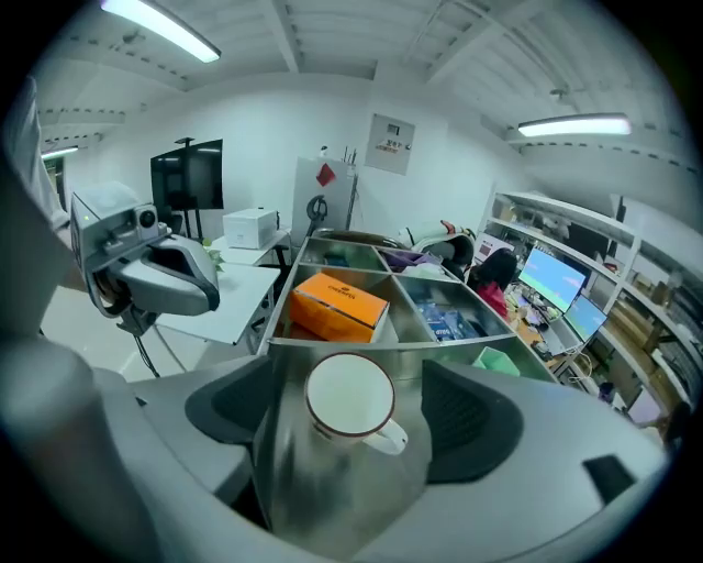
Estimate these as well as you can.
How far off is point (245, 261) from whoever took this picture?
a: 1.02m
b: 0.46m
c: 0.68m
a
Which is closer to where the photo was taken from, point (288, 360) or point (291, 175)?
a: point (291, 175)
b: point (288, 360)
b
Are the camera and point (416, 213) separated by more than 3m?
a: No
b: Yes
a
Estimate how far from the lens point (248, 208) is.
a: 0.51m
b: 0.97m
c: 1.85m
c
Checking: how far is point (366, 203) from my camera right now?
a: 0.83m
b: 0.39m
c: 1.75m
c
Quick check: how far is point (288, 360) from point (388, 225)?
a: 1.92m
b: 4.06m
a
